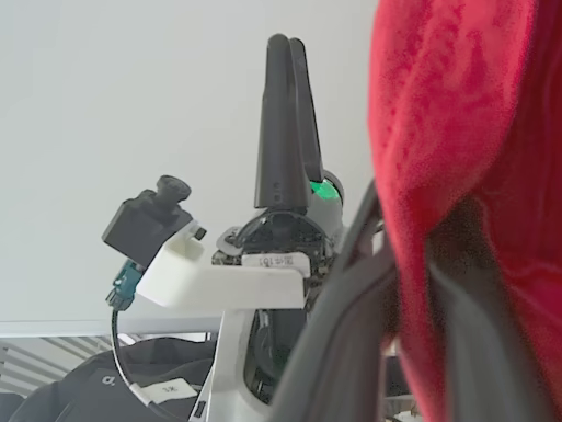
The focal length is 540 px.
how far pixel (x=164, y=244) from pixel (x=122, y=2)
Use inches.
20.0 inches
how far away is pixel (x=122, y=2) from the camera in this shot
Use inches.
27.4 inches
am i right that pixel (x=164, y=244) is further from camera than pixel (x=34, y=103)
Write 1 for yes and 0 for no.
0
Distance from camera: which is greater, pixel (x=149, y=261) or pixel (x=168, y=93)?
Pixel (x=168, y=93)
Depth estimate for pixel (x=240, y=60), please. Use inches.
27.5 inches
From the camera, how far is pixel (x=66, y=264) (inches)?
33.2 inches
